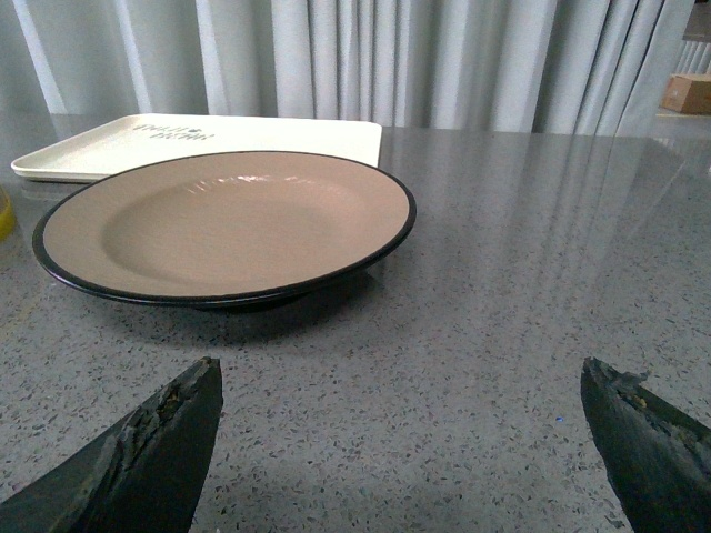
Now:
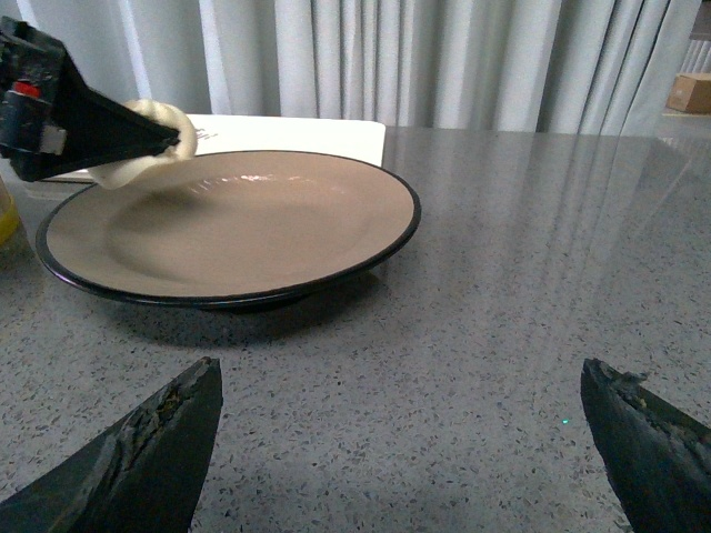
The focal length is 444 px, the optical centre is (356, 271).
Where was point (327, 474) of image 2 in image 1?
[322, 472]
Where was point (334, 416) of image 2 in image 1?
[330, 415]
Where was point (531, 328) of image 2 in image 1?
[525, 327]
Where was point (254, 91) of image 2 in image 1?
[251, 91]
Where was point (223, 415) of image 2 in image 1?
[221, 414]
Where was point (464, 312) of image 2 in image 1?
[459, 311]
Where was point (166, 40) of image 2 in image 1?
[162, 41]
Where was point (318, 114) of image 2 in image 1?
[314, 115]
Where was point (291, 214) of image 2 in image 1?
[287, 215]
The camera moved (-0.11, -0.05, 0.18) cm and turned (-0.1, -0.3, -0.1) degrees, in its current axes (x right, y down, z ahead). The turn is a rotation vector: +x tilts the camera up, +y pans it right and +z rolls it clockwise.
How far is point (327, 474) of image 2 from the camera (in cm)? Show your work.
Match in image 1: (322, 472)
Lens distortion: small
Without the rotation = (322, 472) rotated by (0.1, 0.3, 0.1) degrees = (324, 471)
Disparity in x = 324 - 327 = -3 px, too small to triangulate
Depth ≈ 17.0 cm
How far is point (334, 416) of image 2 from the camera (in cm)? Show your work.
Match in image 1: (330, 415)
Lens distortion: small
Without the rotation = (330, 415) rotated by (0.1, 0.3, 0.1) degrees = (332, 414)
Disparity in x = 332 - 334 = -2 px, too small to triangulate
Depth ≈ 19.4 cm
